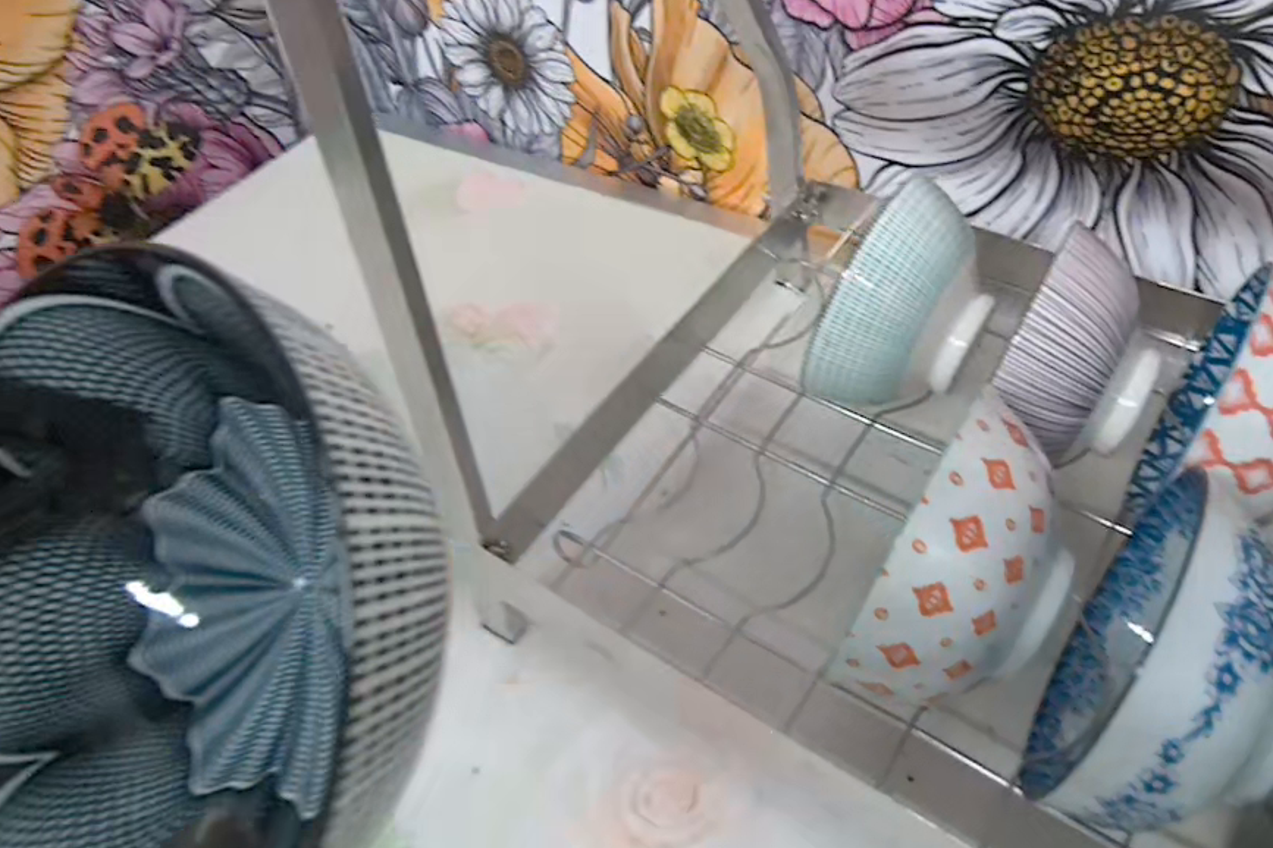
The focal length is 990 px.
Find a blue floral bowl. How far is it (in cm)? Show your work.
Pixel: (1168, 729)
Opposite edges: (1116, 830), (1261, 540)
Apparent size = √((1261 − 1116)² + (830 − 540)²) = 324 px
Real size ≈ 9.1 cm
Distance = focal length × real size ÷ apparent size = 990 × 9.1 ÷ 324 = 27.8 cm
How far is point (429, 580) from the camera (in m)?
0.151
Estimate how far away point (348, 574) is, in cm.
13.8
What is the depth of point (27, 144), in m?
0.664
